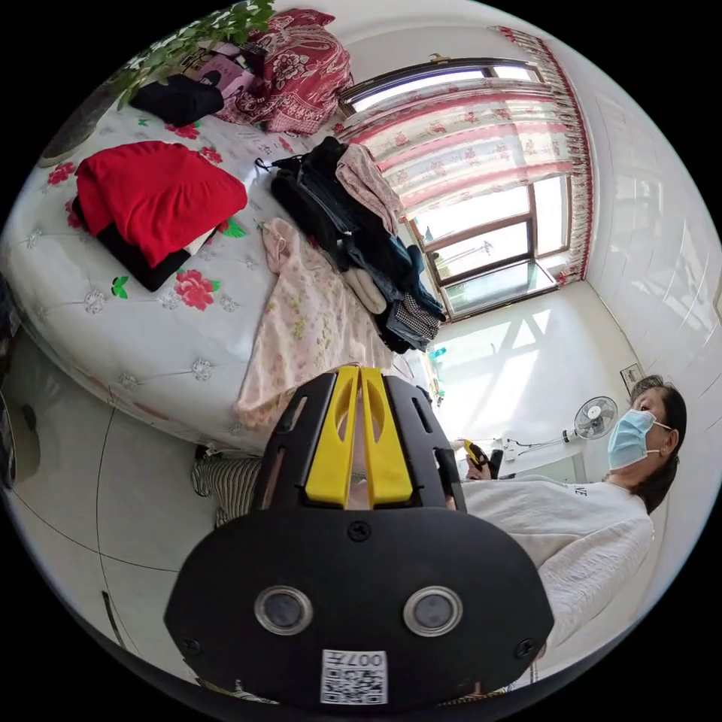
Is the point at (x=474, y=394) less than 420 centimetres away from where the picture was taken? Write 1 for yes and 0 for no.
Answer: 1
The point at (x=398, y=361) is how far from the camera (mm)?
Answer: Depth: 1224 millimetres.
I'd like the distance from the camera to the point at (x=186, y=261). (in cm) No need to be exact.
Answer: Approximately 26 centimetres.
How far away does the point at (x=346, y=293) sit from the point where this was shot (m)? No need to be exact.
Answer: It's about 0.83 metres away.
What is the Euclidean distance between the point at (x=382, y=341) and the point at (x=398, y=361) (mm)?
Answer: ~217 millimetres
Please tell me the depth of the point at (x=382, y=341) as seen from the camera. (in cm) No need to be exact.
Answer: Somewhere near 106 centimetres.
